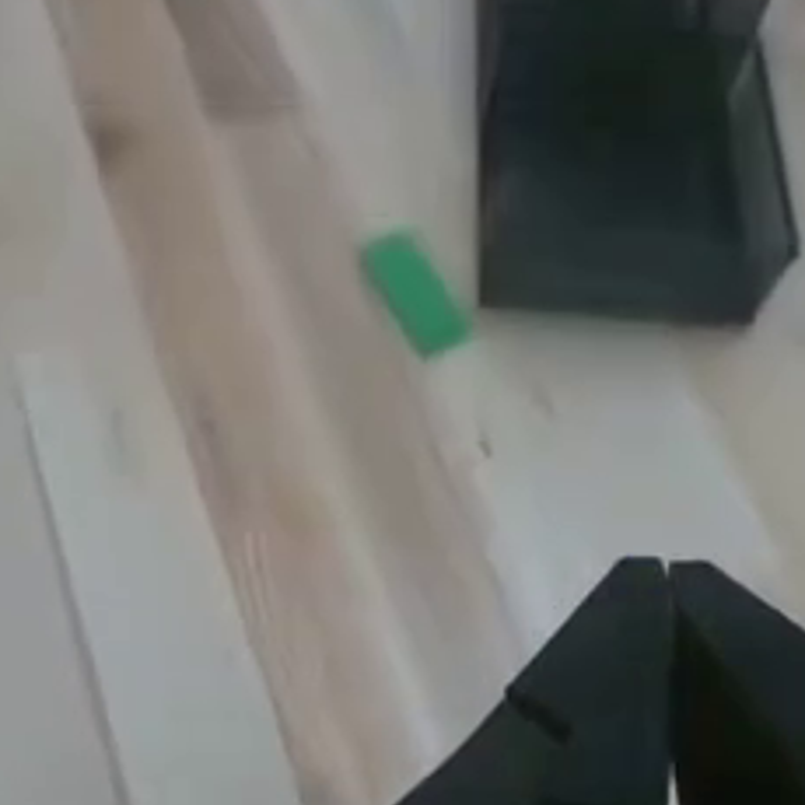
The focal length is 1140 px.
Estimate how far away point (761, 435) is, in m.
0.413
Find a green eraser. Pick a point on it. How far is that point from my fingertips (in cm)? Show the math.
Where the fingertips would meet: at (672, 596), depth ≈ 10.9 cm
Green eraser: at (397, 264), depth ≈ 41.1 cm
Ahead = object depth - fingertip depth = 41.1 - 10.9 = 30.2 cm
Right of the fingertips ≈ -7.0 cm
Down from the fingertips ≈ -6.8 cm
Distance = √(ahead² + right² + down²) = √(30.2² + (-7.0)² + (-6.8)²) = 31.7 cm
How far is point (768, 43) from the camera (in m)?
0.507
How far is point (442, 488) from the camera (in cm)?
38.0
